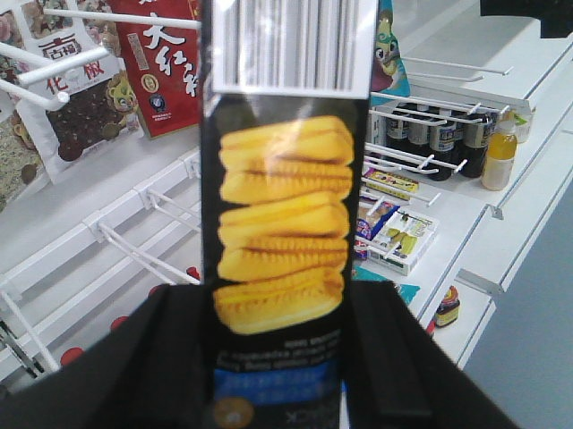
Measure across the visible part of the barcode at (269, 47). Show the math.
Physical size ≈ 3.0 cm
Opposite edges: (213, 46), (372, 49)
Apparent size = √((372 - 213)² + (49 - 46)²) = 159 px
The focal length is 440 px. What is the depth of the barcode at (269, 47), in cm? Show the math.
Depth = focal length × physical size / apparent size = 440 × 3.0 / 159 = 8.3 cm
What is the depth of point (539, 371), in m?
1.195
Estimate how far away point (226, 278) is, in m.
0.091
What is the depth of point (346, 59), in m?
0.085
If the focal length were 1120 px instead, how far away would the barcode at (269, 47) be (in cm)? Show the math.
Depth = focal length × physical size / apparent size = 1120 × 3.0 / 159 = 21.1 cm
